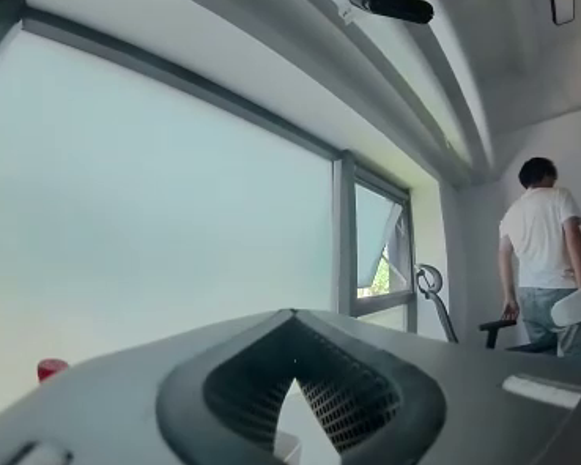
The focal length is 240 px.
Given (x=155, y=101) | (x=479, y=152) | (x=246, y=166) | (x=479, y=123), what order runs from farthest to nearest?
(x=479, y=152)
(x=479, y=123)
(x=246, y=166)
(x=155, y=101)

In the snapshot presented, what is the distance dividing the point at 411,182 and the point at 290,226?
1170 millimetres

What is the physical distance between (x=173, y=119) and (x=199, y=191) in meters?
0.289

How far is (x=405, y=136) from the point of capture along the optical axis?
1349mm

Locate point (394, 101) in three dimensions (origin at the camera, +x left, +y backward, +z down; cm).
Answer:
(-59.1, -114.5, -72.3)

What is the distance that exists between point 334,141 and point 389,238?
1.077m

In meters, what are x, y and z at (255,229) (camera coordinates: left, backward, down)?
(0.141, -0.967, -0.011)

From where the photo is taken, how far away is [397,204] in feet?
6.061

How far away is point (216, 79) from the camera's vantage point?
778mm

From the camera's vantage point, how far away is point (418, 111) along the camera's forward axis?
47.03 inches

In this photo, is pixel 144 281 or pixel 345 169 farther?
pixel 345 169

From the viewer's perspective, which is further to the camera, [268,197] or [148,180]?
[268,197]

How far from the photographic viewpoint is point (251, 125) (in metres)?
0.992

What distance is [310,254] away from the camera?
116.7cm

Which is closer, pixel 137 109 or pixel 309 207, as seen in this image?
pixel 137 109

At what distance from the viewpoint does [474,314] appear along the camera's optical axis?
6.675 ft

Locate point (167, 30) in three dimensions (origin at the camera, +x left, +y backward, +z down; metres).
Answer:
(0.395, -0.537, -0.620)

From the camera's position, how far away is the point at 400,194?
68.78 inches

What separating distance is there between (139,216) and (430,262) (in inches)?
72.41

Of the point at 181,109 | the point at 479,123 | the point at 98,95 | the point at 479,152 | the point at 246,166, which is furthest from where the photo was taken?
the point at 479,152

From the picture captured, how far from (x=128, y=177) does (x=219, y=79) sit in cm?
49.8

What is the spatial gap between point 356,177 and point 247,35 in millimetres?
1032

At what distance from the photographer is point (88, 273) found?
1.850ft
